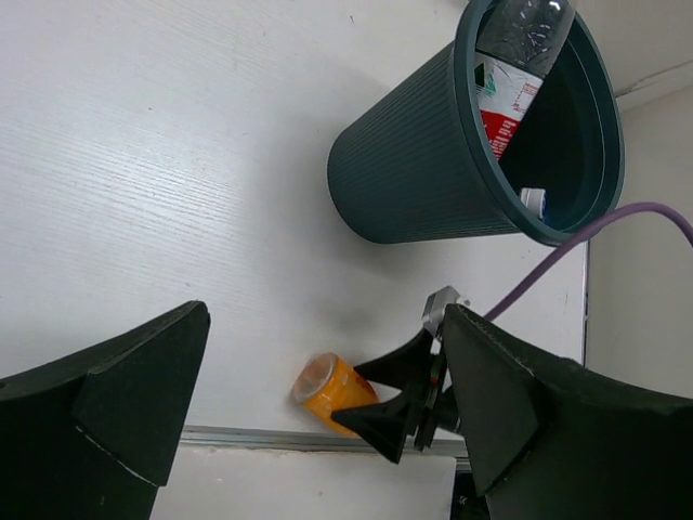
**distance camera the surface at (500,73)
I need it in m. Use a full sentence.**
Seen from the camera, the surface at (500,73) lies at a depth of 0.331 meters.

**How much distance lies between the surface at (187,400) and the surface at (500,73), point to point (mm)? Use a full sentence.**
The surface at (500,73) lies at a distance from the surface at (187,400) of about 327 millimeters.

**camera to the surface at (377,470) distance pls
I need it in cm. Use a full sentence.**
Seen from the camera, the surface at (377,470) lies at a depth of 51.4 centimeters.

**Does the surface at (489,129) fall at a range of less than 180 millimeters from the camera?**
no

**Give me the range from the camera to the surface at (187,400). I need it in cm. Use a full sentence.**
From the lens, the surface at (187,400) is about 13.2 centimeters away.

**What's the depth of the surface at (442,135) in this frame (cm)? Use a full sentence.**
Seen from the camera, the surface at (442,135) lies at a depth of 32.7 centimeters.

